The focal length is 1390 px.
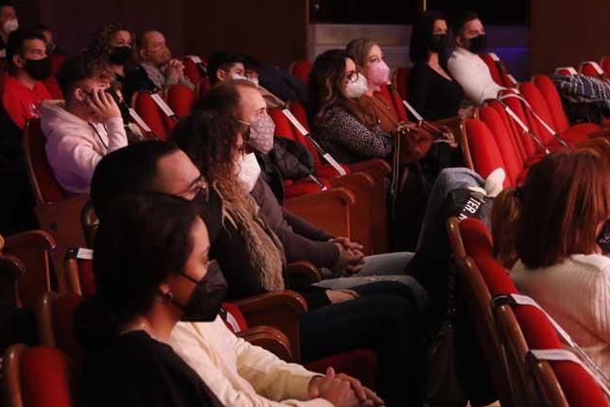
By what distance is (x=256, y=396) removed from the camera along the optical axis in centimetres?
252

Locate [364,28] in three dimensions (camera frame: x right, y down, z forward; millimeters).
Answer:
(499, -1474, 11695)

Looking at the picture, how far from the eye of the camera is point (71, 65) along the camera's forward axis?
15.5 feet

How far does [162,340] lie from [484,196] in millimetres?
1855

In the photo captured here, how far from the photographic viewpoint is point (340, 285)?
419cm

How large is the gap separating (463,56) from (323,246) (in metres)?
4.02

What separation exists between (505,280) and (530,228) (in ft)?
1.14

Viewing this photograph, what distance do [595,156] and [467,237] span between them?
13.0 inches

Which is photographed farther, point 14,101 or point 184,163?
point 14,101

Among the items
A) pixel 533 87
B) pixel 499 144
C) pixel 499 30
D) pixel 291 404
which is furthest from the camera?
pixel 499 30

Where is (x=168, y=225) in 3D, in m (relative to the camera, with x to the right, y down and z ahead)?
(-0.22, 0.03, 2.19)

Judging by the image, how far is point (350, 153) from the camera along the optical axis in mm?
5975

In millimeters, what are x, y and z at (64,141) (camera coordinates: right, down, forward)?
(-800, -207, 4618)

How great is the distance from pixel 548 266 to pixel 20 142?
3.49m

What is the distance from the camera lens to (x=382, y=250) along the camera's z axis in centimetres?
563

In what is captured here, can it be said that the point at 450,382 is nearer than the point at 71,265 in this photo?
No

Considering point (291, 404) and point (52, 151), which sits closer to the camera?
point (291, 404)

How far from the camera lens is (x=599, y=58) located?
406 inches

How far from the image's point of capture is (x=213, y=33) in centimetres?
1118

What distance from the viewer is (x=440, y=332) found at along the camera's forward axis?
154 inches

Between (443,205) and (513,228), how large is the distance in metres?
0.65

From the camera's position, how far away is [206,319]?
2310mm

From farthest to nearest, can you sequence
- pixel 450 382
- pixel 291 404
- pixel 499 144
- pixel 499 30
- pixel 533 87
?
1. pixel 499 30
2. pixel 533 87
3. pixel 499 144
4. pixel 450 382
5. pixel 291 404
